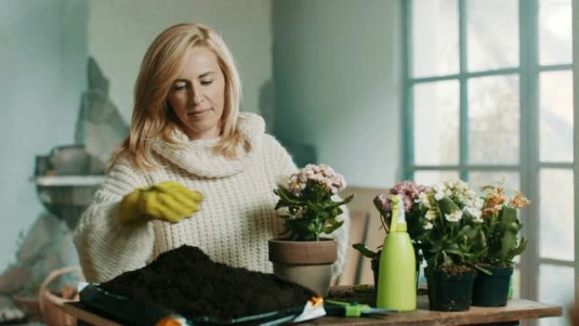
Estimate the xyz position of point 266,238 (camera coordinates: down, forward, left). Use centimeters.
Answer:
(22, 265, 7)

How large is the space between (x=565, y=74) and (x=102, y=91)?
2.67 meters

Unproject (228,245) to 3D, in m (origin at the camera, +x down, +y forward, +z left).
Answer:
(0.24, 2.64, 0.17)

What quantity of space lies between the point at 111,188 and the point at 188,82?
0.36 metres

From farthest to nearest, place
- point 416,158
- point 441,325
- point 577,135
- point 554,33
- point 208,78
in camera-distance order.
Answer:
point 416,158
point 554,33
point 577,135
point 208,78
point 441,325

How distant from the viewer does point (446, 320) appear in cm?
203

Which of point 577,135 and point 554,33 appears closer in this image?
point 577,135

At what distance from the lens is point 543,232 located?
4.12m

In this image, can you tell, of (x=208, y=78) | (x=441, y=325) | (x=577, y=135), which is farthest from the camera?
(x=577, y=135)

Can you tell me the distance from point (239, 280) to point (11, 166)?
11.9 ft

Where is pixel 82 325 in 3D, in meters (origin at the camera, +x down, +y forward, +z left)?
(0.39, 2.19, 0.49)

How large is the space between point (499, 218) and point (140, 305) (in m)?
0.90

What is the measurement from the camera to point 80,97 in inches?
211

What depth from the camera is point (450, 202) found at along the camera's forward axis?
2.14m

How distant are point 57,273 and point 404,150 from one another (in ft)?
6.71

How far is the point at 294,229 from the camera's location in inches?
86.3

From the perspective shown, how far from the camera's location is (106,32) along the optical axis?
5.43 m

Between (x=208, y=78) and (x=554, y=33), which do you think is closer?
(x=208, y=78)

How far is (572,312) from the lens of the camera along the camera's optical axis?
3.21ft

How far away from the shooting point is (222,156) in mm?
2680

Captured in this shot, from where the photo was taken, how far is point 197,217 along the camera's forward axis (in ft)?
8.63

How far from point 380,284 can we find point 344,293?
251 mm
